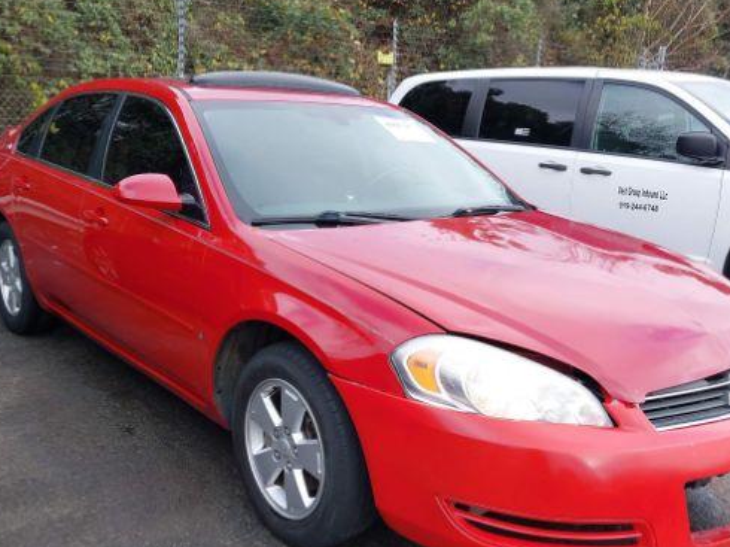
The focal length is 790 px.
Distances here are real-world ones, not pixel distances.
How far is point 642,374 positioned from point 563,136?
4177 mm

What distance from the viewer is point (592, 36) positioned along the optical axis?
1625 cm

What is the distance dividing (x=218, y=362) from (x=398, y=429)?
1.00m

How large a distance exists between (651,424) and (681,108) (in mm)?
4021

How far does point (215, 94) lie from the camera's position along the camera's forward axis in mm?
3597

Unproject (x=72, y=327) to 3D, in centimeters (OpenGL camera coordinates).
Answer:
(-162, -30, -448)

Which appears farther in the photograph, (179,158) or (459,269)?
(179,158)

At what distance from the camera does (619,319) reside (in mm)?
2391

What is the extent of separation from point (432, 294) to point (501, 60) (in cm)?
1160

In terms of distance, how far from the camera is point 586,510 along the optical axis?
6.74ft

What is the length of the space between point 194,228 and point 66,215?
1219 millimetres

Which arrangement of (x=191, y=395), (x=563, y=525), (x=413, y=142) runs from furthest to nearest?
(x=413, y=142) > (x=191, y=395) > (x=563, y=525)

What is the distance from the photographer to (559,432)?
6.80 ft

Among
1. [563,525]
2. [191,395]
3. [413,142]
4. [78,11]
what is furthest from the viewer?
[78,11]

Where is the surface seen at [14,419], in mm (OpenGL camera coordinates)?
(-1612, -673, -3720)

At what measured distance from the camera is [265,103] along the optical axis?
11.9ft

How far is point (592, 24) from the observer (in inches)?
654

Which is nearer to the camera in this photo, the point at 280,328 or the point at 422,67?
the point at 280,328

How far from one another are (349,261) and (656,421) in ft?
3.56

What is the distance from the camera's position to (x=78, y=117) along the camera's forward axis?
170 inches

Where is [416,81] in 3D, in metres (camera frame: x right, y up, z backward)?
(0.47, 1.73, -7.16)

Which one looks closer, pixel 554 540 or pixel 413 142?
pixel 554 540

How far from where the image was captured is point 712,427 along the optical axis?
7.22 feet
